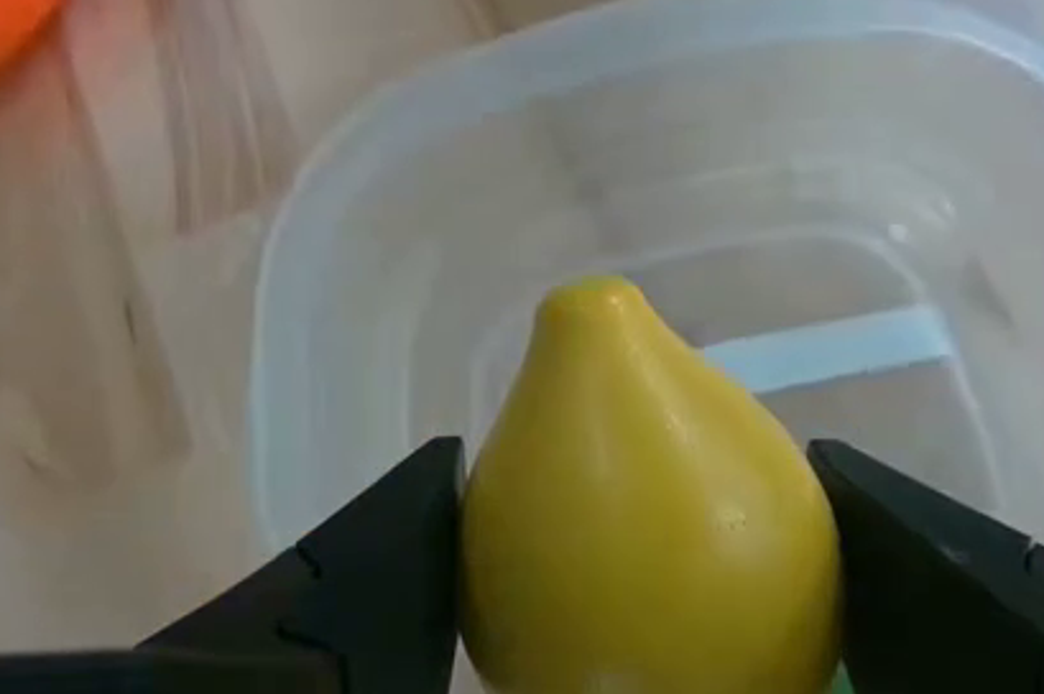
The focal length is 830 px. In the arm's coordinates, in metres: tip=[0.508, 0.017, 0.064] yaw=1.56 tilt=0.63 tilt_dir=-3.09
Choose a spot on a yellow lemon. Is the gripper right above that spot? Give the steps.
Yellow lemon: at (644, 554)
Where the gripper would land: (657, 476)
Gap right in the image ≈ -0.003 m
Gap up in the image ≈ -0.010 m
Image right, in the arm's axes = (cos(yaw), sin(yaw)) = (cos(1.56), sin(1.56)) = (0.011, 1.000)
Image up, in the arm's axes = (-sin(yaw), cos(yaw)) = (-1.000, 0.011)
Move = gap right * image right + gap up * image up = -0.003 * (0.011, 1.000) + (-0.010) * (-1.000, 0.011) = (0.010, -0.003) m
New position = tip + move = (0.508, 0.017) + (0.010, -0.003) = (0.518, 0.014) m
Length of the move = sqrt(0.010^2 + (-0.003)^2) = 0.010 m
Lined up (within 0.02 m)? 0.010 < 0.02, so yes
